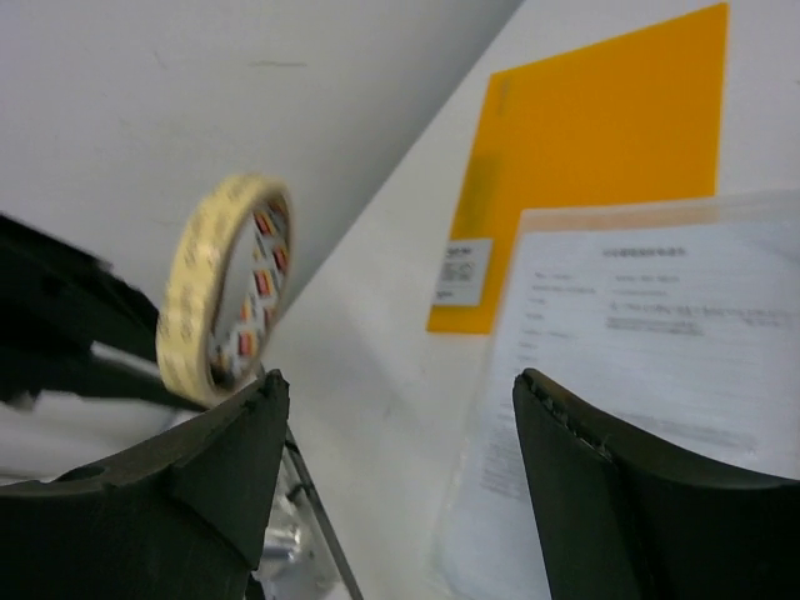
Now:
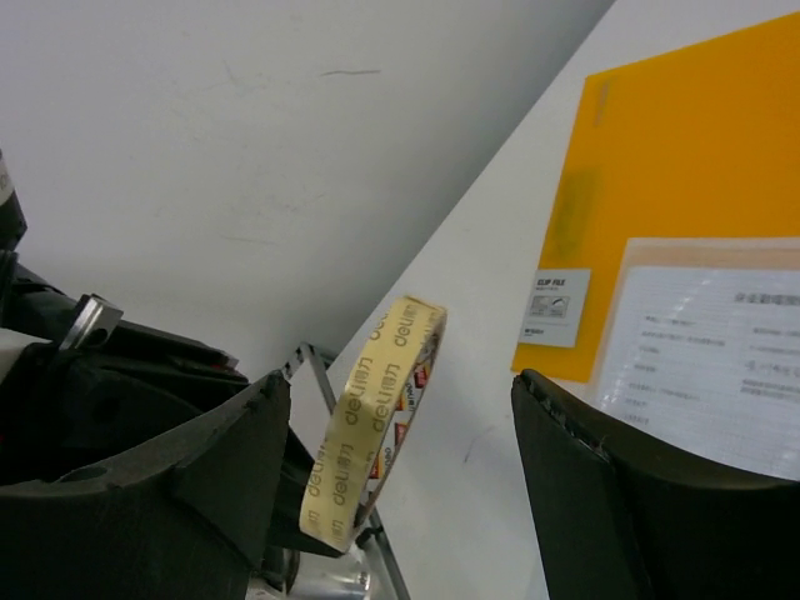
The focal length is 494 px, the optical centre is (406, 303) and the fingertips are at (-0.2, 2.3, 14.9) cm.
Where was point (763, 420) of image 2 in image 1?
[623, 349]
